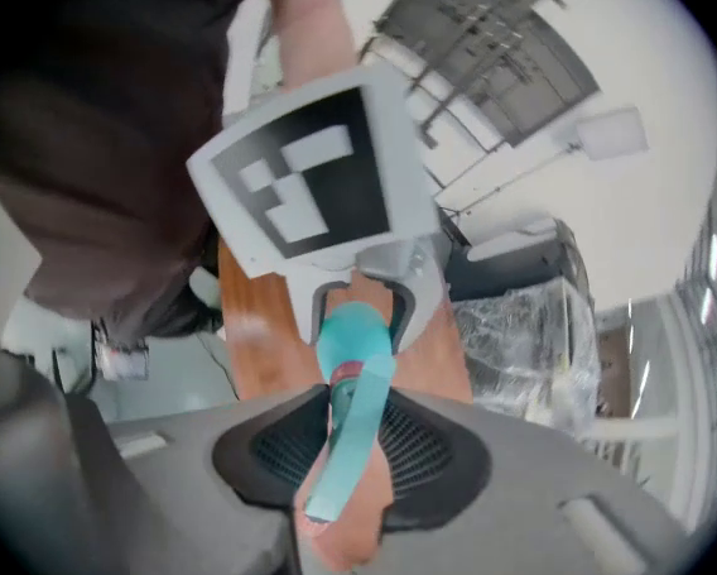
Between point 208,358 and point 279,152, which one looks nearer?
point 279,152

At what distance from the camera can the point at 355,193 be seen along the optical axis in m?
0.073

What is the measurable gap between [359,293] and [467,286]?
116.0 cm

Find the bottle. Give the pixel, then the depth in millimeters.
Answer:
(356, 332), 153 millimeters

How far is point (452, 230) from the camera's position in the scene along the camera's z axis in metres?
1.605

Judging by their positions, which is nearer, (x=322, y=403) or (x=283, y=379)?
(x=322, y=403)

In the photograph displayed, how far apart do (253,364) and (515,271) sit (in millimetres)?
1370

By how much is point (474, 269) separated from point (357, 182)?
5.079 ft

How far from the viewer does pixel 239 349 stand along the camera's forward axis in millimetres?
303

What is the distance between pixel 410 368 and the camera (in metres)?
0.442

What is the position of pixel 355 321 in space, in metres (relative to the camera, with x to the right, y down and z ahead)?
(-0.003, 0.030, 0.164)

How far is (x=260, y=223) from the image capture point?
0.272 feet

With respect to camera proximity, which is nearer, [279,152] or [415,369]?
[279,152]

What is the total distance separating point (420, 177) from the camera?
6.6cm

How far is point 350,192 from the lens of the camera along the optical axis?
2.84 inches

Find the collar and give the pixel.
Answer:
(345, 373)

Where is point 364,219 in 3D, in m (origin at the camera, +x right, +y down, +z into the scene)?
(0.003, -0.030, 0.083)

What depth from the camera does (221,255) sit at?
32.8 centimetres

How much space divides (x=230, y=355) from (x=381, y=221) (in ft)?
1.159
